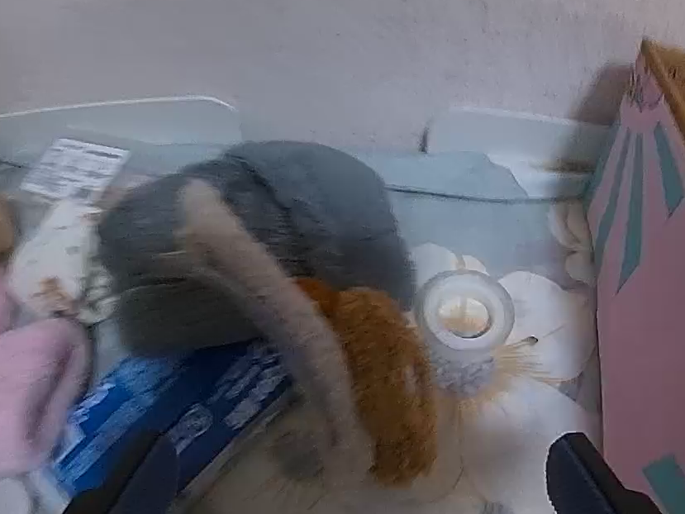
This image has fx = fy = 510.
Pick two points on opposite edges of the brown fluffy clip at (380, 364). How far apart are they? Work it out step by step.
Real size ≈ 6.3 cm
Edge pixels: (352, 289), (423, 474)
Size in pixels = √((423 − 352)² + (474 − 289)²) = 198 px
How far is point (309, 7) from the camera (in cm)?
19.6
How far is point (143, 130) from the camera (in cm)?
25.8
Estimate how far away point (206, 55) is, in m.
0.22
